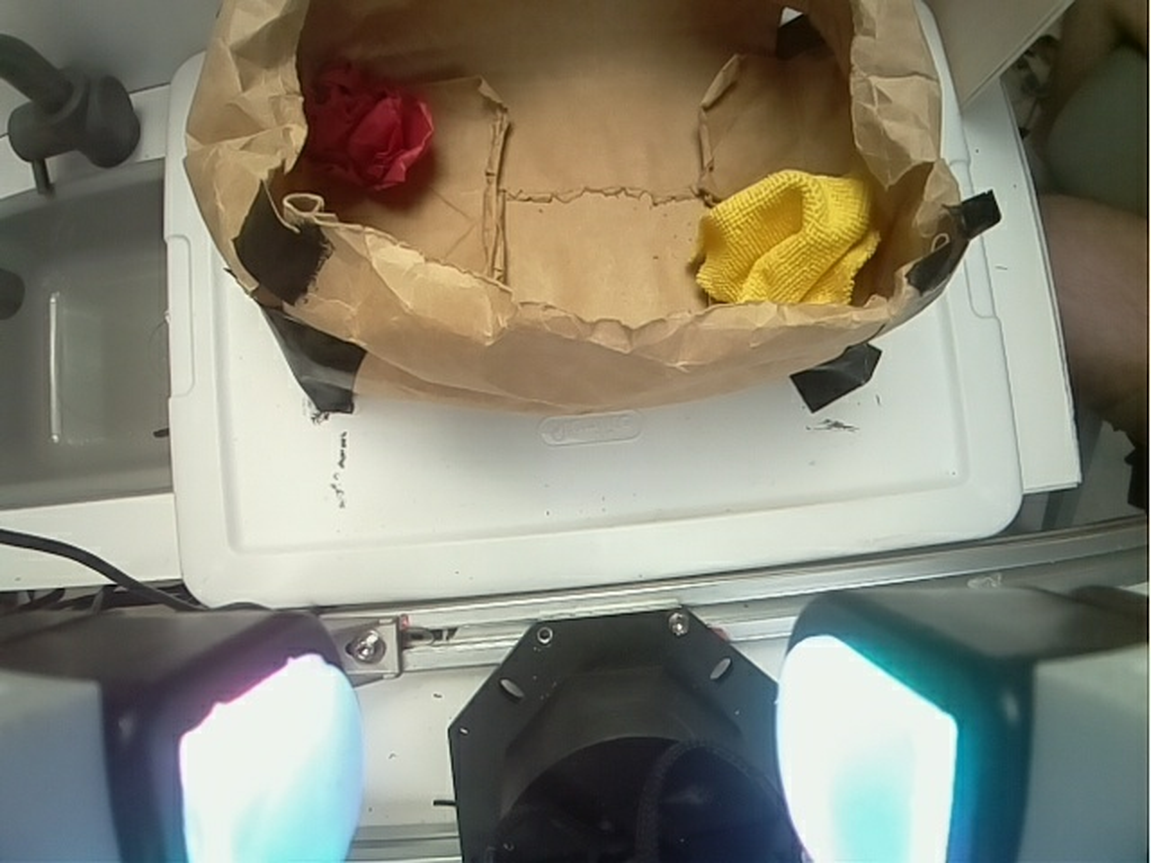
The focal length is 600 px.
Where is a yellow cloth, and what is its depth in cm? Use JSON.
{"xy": [794, 238], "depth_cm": 22.7}
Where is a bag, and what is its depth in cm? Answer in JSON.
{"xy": [405, 286], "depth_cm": 16.1}
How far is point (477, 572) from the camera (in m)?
0.274
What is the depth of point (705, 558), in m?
0.272
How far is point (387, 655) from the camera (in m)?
0.267
